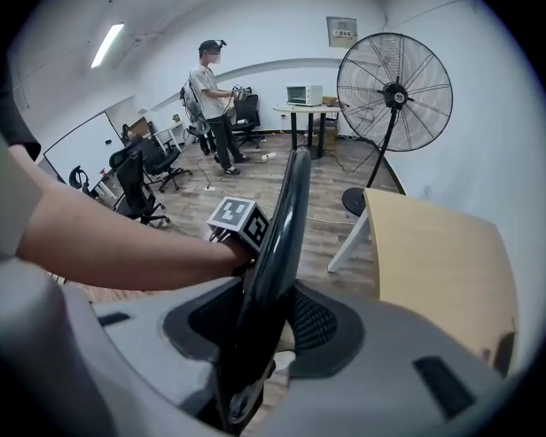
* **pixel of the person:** (215,105)
